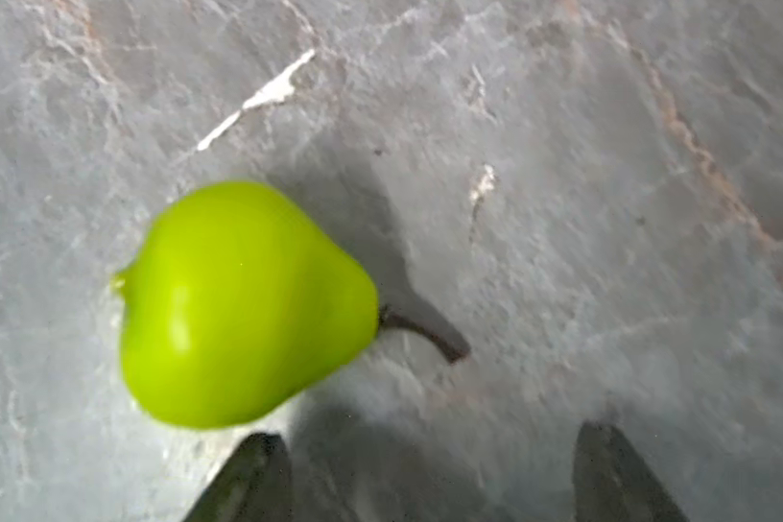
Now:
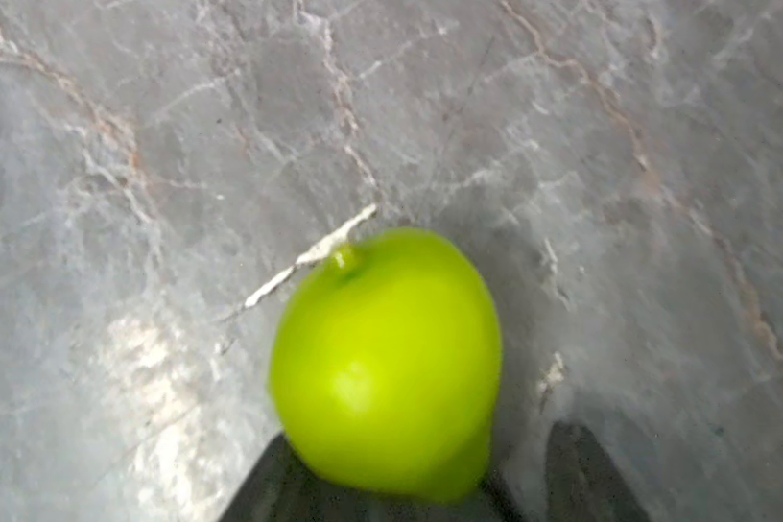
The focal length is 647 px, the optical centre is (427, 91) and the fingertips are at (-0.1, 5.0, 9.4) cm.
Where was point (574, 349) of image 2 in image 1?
[503, 161]
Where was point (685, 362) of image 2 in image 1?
[606, 163]
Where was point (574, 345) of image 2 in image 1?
[503, 157]
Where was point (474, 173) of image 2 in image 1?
[404, 12]
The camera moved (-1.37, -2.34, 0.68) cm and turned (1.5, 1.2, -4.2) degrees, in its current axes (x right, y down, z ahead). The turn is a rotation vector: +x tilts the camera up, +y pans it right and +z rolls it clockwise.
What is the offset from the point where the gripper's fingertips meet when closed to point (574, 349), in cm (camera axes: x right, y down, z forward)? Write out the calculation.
In image 1: (503, 161)
Lens distortion: small
Without the rotation = (503, 161) rotated by (-1.5, -1.2, 4.2) degrees = (484, 183)
Parallax in y = 183 - 349 = -166 px
Pixels from centre = 183 - 91 = 92 px
Depth = (focal length · move down - pixels from centre · move ahead) / parallax = (647 · (-2.34) - 92 · 0.68) / (-166) = (-1513.98 - 62.56) / (-166) = -1576.54 / (-166) = 9.5 cm
Right of the camera ≈ 2.2 cm
Down from the camera ≈ 3.5 cm
From the fingertips = (right, down, depth) - fingertips = (2.2, 3.5, 9.5) - (-0.1, 5.0, 9.4) = (2.3, -1.5, 0.1) cm
Would the fingertips close on that exact spot? maybe
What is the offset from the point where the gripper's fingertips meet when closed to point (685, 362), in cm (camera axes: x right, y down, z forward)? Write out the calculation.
In image 1: (606, 163)
Lens distortion: small
Without the rotation = (606, 163) rotated by (-1.5, -1.2, 4.2) degrees = (586, 192)
Parallax in y = 192 - 362 = -170 px
Pixels from centre = 192 - 91 = 101 px
Depth = (focal length · move down - pixels from centre · move ahead) / parallax = (647 · (-2.34) - 101 · 0.68) / (-170) = (-1513.98 - 68.68) / (-170) = -1582.66 / (-170) = 9.3 cm
Right of the camera ≈ 3.7 cm
Down from the camera ≈ 3.6 cm
From the fingertips = (right, down, depth) - fingertips = (3.7, 3.6, 9.3) - (-0.1, 5.0, 9.4) = (3.8, -1.4, -0.1) cm
Would the fingertips close on that exact spot? maybe
